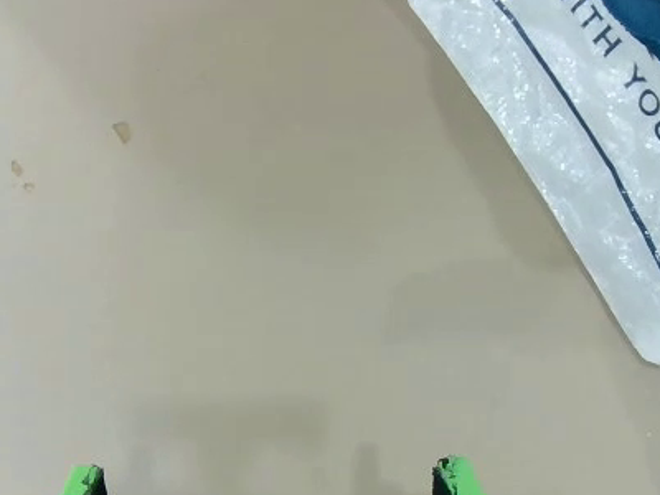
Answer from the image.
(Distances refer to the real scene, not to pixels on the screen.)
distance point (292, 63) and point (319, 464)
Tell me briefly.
Looks like 18.4 cm.
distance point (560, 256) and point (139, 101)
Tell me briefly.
Looks like 21.0 cm.
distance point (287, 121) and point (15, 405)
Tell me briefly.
Looks like 18.1 cm.
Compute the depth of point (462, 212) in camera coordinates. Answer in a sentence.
Its depth is about 26.6 cm.
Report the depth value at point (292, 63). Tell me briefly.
Depth: 28.0 cm.
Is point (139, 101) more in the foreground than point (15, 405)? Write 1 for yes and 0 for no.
0
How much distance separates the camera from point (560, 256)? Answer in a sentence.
Point (560, 256) sits about 26.4 cm away.
